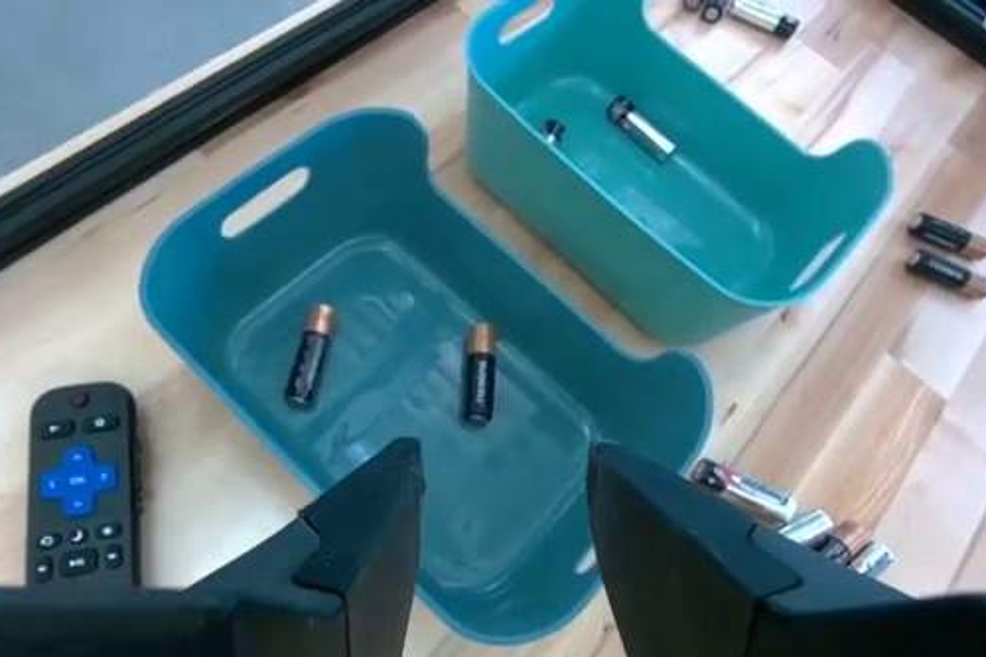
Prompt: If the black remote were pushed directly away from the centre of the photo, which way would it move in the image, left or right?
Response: left

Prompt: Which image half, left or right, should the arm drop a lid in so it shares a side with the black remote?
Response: left

